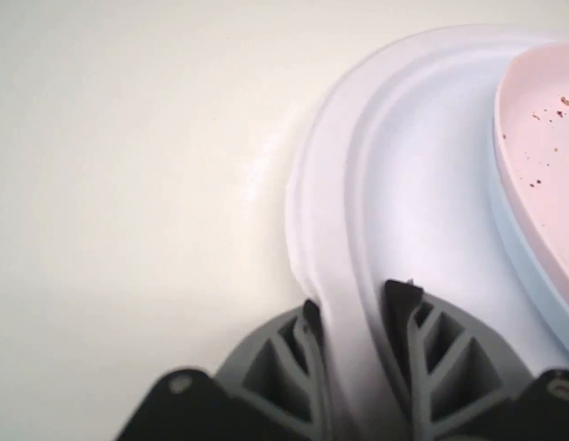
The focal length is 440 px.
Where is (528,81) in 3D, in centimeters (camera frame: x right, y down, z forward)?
(10.5, -6.0, 16.9)

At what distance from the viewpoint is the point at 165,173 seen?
0.480 feet

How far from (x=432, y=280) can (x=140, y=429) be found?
3.32 inches

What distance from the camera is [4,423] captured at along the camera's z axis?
0.10m

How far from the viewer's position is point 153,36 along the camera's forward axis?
0.19m

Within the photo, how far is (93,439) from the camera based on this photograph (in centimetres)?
9.9

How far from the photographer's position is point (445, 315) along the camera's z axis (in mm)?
97

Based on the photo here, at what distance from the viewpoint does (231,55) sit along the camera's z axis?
18.8 cm

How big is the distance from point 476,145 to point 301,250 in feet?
0.27

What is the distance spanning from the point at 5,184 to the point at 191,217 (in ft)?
0.20

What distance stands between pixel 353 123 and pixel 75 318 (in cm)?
10.3

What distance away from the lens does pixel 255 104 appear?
6.67 inches

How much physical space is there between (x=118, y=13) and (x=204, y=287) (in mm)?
151

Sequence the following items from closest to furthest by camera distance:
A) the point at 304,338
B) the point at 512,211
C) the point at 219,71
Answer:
1. the point at 304,338
2. the point at 512,211
3. the point at 219,71

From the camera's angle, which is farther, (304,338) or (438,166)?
(438,166)

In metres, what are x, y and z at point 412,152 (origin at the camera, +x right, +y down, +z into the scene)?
(0.045, -0.024, 0.151)

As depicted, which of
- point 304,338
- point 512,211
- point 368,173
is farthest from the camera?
point 368,173

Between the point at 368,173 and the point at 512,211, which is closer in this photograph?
the point at 512,211

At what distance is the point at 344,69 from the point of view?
0.19 metres

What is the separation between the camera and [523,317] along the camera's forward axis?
115mm

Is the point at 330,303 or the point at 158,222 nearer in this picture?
the point at 330,303

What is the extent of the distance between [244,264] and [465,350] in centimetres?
6.5

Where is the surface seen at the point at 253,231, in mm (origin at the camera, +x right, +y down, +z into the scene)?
(-10, 3, 134)
